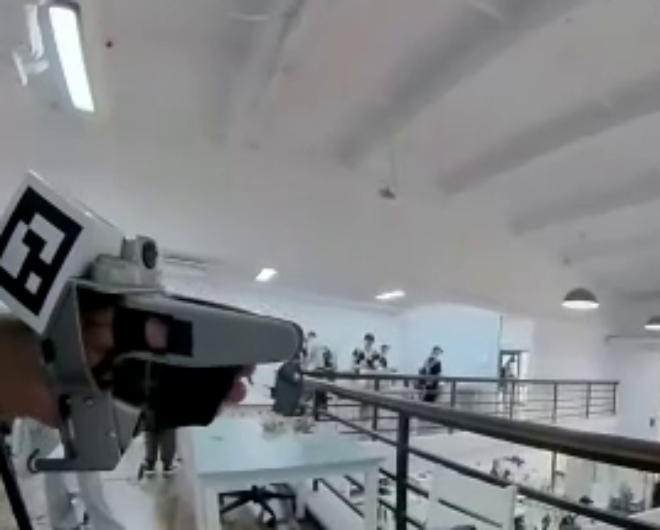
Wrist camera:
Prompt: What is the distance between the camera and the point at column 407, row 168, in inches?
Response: 214.0 inches

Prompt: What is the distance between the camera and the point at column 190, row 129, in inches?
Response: 187.2 inches

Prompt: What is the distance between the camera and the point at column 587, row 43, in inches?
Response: 99.4 inches

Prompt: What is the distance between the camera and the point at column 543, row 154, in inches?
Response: 152.4 inches

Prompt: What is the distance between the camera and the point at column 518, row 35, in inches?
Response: 99.1 inches

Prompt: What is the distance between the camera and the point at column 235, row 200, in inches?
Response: 246.0 inches

